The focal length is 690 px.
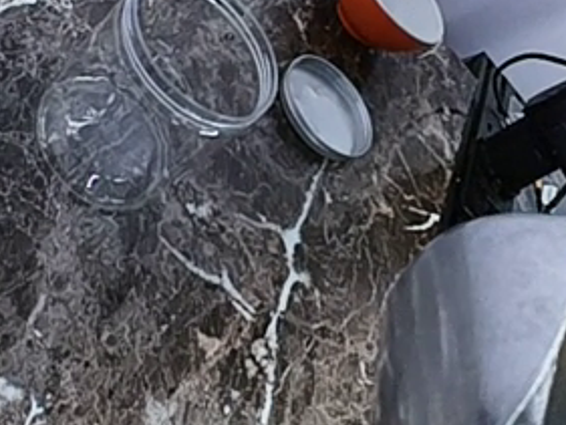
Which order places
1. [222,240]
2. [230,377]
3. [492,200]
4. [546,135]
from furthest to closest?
[492,200]
[546,135]
[222,240]
[230,377]

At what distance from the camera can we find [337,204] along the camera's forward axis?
0.486 meters

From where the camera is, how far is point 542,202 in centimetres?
69.2

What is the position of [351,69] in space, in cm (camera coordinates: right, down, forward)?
(5.8, -12.2, 58.0)

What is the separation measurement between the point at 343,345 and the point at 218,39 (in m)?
0.209

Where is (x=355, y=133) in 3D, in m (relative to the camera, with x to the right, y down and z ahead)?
(0.056, -0.060, 0.529)

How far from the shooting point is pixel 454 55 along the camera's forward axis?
75.1 centimetres

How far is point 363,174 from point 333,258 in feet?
0.304

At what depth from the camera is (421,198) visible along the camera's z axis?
568mm

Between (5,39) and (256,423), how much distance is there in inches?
9.61

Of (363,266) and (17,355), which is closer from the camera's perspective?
(17,355)

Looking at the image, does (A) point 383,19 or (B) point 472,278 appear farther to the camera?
(A) point 383,19

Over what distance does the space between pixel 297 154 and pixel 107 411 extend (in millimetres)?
239

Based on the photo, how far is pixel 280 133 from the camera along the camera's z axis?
18.78 inches

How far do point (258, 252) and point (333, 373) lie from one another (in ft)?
0.282

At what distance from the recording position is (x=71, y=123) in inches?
14.00

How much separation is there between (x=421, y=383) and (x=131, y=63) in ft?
0.724

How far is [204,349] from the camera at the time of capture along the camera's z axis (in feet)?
1.174

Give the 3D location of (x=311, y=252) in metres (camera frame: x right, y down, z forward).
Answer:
(0.018, 0.026, 0.446)

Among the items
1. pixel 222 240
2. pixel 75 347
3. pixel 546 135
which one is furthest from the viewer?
pixel 546 135

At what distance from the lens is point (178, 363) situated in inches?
13.50

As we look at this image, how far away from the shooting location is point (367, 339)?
1.471 ft

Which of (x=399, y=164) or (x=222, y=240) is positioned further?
(x=399, y=164)
